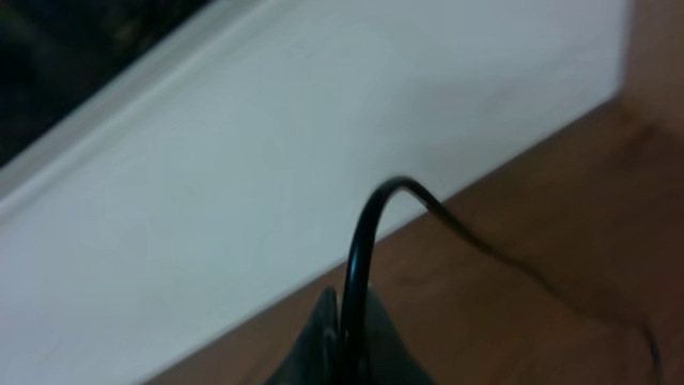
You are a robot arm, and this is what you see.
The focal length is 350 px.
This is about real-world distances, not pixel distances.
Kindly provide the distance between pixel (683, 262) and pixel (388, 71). ~0.366 m
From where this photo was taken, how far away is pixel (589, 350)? ~0.355 m
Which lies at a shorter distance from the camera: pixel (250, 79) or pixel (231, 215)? pixel (250, 79)
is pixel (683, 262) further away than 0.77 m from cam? nope
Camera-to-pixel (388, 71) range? ~0.358 m
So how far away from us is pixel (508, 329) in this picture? ~0.399 m
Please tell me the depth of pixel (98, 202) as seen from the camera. ~0.357 m
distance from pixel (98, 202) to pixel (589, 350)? ~0.531 m
